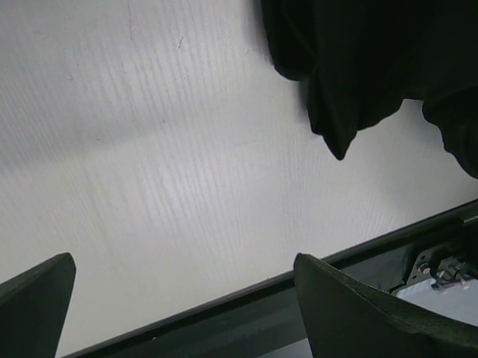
Lateral offset, tool tip to the black cloth near <372, 44>?
Answer:
4.2 inches to the right
By how much should the gripper move forward to bring its tips level with the black cloth near <372, 44>?
Answer:
5.1 inches
